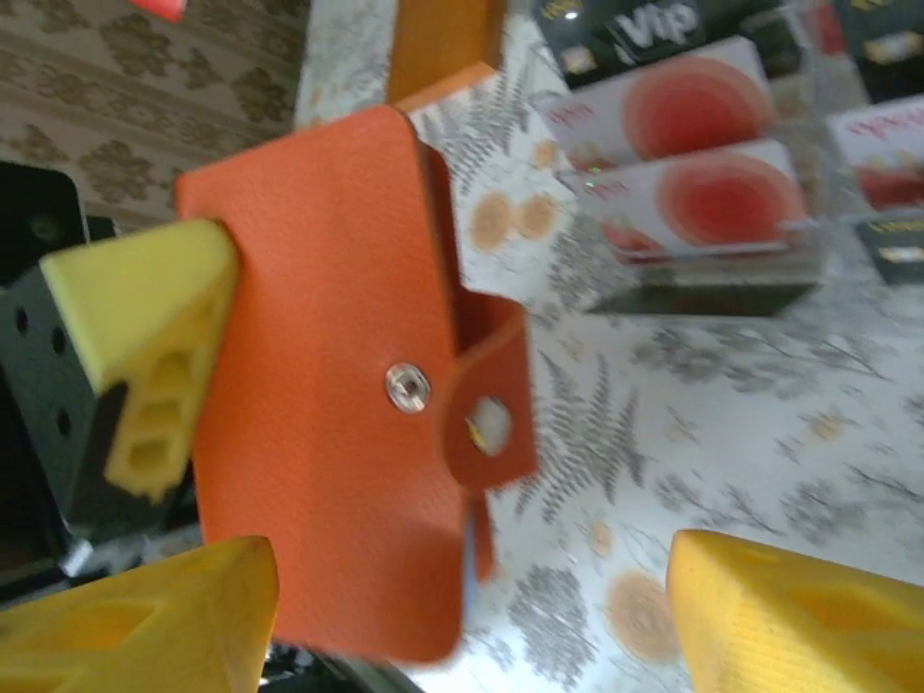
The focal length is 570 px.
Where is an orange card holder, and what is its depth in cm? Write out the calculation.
Pixel: (357, 331)
Edge pixels: (343, 119), (377, 658)
Apparent size = sqrt((377 - 343)^2 + (658 - 119)^2) = 540 px
Physical size: about 10.3 cm
Depth = focal length * physical size / apparent size = 570 * 10.3 / 540 = 10.9 cm
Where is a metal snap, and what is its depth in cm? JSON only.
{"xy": [406, 381], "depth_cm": 10.2}
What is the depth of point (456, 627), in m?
0.102
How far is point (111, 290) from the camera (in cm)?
11.5
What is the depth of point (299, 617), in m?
0.119
